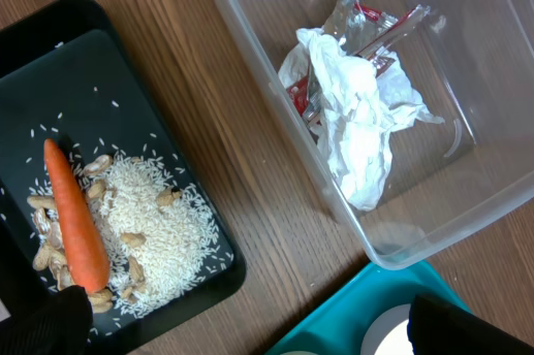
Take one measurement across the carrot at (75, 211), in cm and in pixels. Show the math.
Real size ≈ 12.5 cm
Endpoints: (60, 150), (95, 291)
Size in pixels = √((95 − 60)² + (291 − 150)²) = 145 px
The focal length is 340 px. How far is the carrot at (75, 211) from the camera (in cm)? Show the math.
Distance = focal length × real size ÷ size in pixels = 340 × 12.5 ÷ 145 = 29.3 cm
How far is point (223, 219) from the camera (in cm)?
31.3
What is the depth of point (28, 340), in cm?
6.9
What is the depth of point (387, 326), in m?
0.31
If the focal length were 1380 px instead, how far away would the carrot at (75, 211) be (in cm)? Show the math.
Distance = focal length × real size ÷ size in pixels = 1380 × 12.5 ÷ 145 = 119.0 cm
